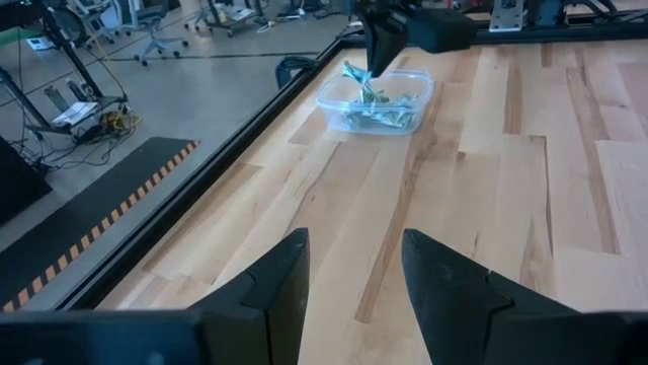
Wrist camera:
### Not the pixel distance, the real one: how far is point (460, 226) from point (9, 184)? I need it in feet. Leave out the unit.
8.5

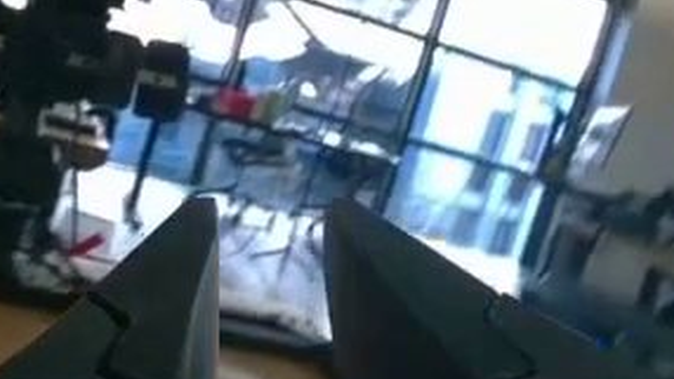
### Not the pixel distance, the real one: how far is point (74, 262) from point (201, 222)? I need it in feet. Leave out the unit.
2.4

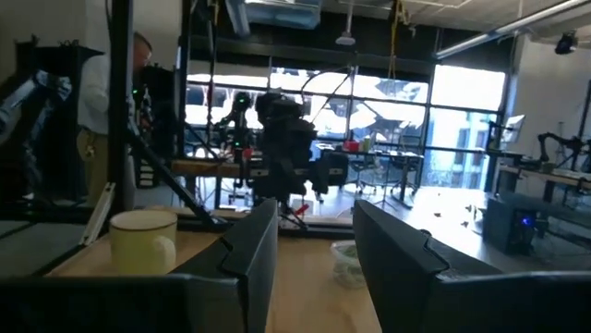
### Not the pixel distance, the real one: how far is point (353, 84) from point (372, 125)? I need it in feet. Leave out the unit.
2.2

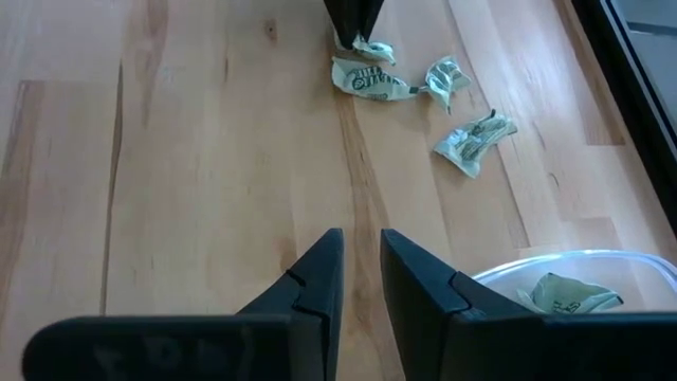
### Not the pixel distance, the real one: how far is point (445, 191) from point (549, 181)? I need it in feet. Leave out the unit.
0.3

